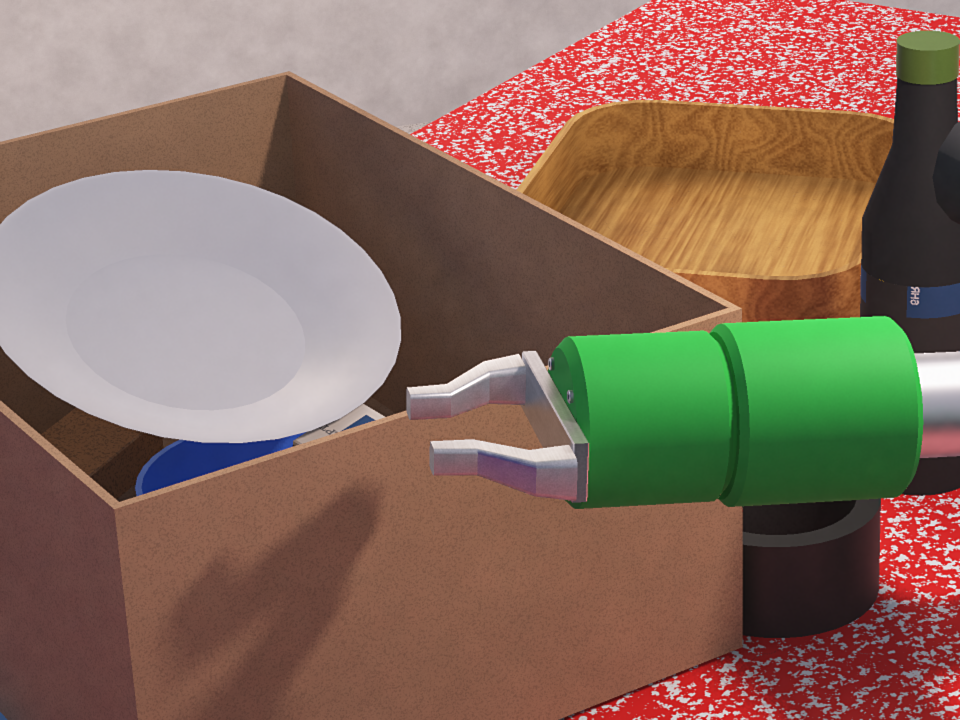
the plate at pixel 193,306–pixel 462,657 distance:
0.27 m.
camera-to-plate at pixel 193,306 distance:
1.34 m.
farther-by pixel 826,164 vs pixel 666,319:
0.54 m.
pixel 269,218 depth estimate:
1.38 m.
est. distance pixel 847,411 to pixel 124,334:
0.42 m.
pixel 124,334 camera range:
1.31 m.
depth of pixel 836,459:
1.03 m.
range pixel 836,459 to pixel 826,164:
0.77 m.
